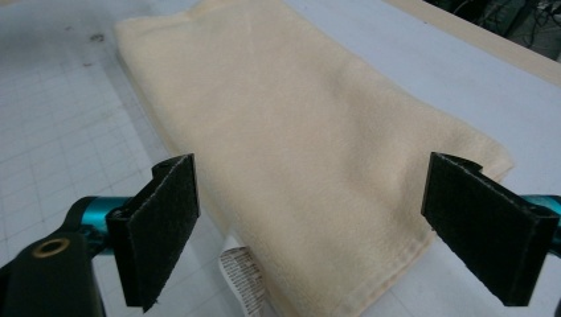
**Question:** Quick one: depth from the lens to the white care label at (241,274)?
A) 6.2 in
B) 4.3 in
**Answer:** A) 6.2 in

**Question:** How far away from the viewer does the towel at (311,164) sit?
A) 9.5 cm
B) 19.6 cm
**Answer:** B) 19.6 cm

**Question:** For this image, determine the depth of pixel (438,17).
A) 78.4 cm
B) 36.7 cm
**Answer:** B) 36.7 cm

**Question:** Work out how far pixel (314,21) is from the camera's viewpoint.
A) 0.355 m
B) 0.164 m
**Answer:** A) 0.355 m

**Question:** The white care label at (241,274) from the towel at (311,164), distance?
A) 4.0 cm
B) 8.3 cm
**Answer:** B) 8.3 cm

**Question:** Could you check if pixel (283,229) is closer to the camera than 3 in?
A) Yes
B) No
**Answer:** B) No

